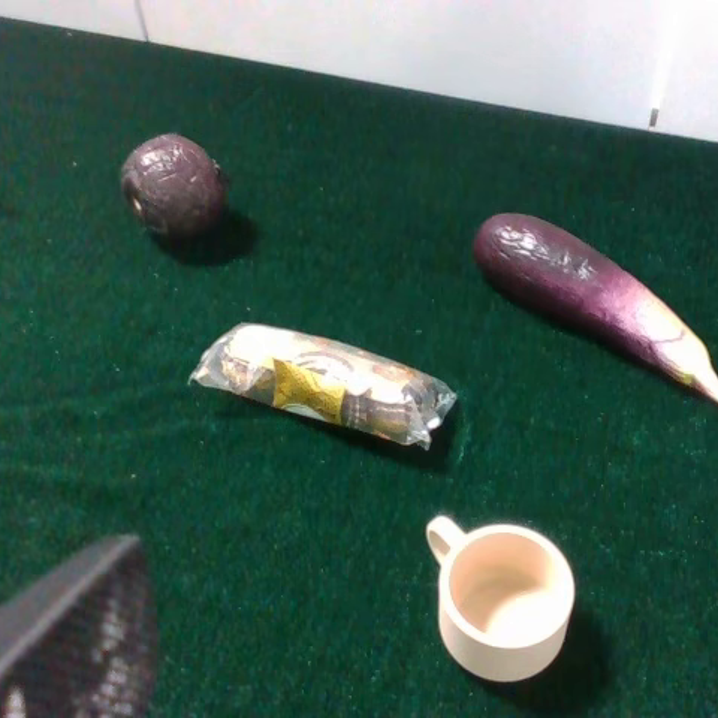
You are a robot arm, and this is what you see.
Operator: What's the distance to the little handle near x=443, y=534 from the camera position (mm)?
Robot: approximately 394 mm
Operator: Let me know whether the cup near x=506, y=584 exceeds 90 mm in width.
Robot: no
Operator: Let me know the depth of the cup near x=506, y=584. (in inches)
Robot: approximately 16.0 in
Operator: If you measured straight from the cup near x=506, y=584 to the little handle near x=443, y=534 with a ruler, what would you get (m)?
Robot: approximately 0.038 m
